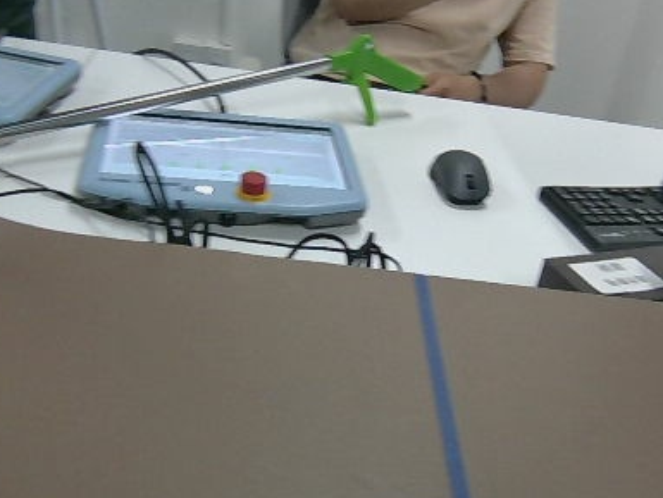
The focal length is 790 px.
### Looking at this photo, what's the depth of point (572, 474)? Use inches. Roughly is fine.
17 inches

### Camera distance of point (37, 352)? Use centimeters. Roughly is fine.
46 centimeters

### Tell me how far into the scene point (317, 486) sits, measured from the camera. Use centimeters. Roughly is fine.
40 centimeters

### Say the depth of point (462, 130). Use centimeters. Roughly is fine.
101 centimeters

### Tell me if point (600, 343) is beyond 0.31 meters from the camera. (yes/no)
yes

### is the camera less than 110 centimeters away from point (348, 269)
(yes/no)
yes

